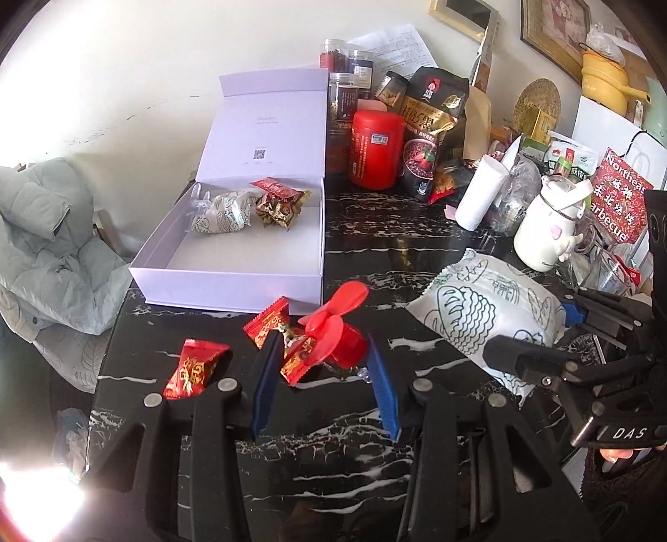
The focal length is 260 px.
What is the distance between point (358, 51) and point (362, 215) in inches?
14.75

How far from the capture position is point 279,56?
0.451 metres

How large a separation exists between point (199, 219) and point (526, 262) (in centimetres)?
53.6

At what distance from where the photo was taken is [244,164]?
392 mm

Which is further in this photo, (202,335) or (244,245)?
(244,245)

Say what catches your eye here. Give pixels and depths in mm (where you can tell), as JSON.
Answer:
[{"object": "black marble table", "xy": [417, 249], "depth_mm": 363}, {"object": "white mug", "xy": [546, 225]}, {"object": "white packet", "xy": [220, 212], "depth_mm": 343}, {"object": "white roll", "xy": [479, 195], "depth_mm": 369}, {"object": "red canister", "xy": [375, 150], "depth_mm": 433}, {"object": "small red fan", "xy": [337, 329], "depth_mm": 102}]

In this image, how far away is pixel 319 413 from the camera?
0.640 feet

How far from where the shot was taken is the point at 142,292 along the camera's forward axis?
27.7 cm

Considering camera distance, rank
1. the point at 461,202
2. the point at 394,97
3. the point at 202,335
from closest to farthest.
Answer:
the point at 202,335 < the point at 461,202 < the point at 394,97

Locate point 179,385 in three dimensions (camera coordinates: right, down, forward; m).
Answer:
(-0.129, 0.104, 0.181)

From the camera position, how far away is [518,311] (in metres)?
0.099

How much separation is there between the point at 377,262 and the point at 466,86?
337 mm

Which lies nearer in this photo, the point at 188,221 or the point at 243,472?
the point at 243,472

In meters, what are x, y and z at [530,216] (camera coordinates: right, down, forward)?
(0.341, -0.084, 0.320)

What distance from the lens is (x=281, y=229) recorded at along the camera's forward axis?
0.379 m

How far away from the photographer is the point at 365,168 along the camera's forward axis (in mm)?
462

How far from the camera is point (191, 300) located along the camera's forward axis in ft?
0.849

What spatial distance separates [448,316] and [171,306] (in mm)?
291
